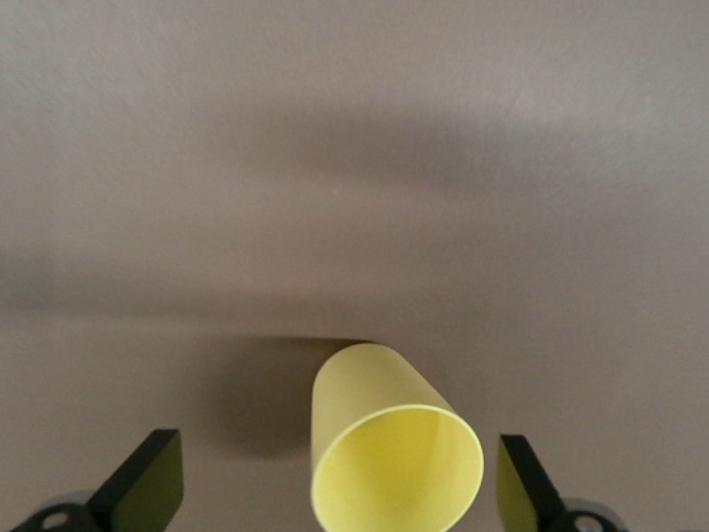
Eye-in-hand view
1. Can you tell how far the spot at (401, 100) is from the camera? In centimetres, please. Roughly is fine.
I'd estimate 26 centimetres.
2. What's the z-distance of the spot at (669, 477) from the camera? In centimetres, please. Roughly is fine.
It's 37 centimetres away.
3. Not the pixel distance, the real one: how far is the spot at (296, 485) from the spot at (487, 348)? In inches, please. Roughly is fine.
The distance is about 5 inches.
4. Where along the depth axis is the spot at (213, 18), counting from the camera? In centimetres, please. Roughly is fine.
Looks like 24 centimetres.
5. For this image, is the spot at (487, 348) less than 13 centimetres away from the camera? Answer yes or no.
no
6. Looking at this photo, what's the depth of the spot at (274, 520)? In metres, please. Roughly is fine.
0.32 metres.
